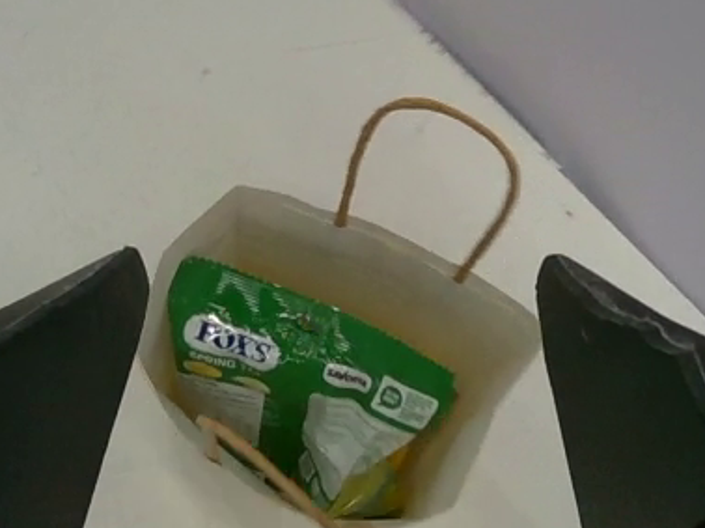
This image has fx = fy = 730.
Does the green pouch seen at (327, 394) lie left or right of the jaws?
It's left for the green pouch seen at (327, 394).
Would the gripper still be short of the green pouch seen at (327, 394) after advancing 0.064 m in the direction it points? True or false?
false
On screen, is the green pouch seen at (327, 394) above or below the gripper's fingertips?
The green pouch seen at (327, 394) appears below the gripper's fingertips in the camera image.
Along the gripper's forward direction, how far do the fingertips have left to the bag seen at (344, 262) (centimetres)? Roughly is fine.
Looks like 10 cm.
